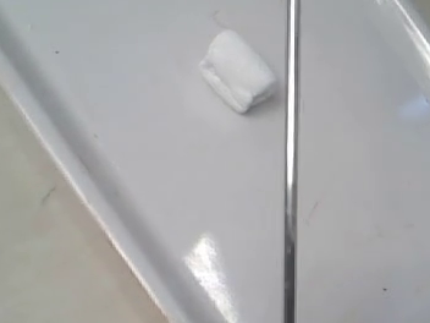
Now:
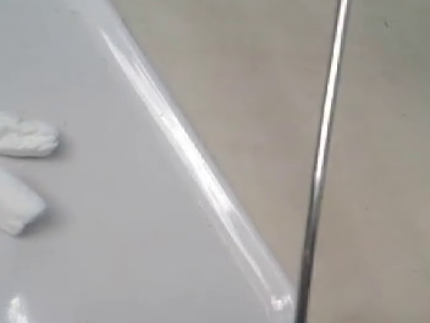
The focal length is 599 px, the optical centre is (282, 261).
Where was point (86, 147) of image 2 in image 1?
[302, 22]
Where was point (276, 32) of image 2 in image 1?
out of view
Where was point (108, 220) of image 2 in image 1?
[329, 99]
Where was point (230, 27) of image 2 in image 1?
out of view
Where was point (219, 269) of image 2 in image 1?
out of view
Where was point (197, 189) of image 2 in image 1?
[416, 65]
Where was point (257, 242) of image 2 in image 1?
out of view
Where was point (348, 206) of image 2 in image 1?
out of view
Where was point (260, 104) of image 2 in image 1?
out of view
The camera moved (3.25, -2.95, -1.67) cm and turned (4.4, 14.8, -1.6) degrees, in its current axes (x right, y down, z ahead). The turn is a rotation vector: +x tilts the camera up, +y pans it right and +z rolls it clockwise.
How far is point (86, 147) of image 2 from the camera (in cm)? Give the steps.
Same point in image 1: (302, 22)
Lens distortion: small
Without the rotation = (302, 22) rotated by (-4.4, -14.8, 1.6) degrees = (153, 68)
Parallax in y = 68 - 147 = -79 px
Pixels from centre = 68 - 261 = -193 px
Depth = (focal length * move down - pixels from centre * move ahead) / parallax = (599 * (-2.95) - (-193) * (-1.67)) / (-79) = (-1767.05 - 322.31) / (-79) = -2089.36 / (-79) = 26.4 cm
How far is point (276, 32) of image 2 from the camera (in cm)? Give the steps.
Same point in image 1: out of view, so can't triangulate
Depth ≈ 39.6 cm
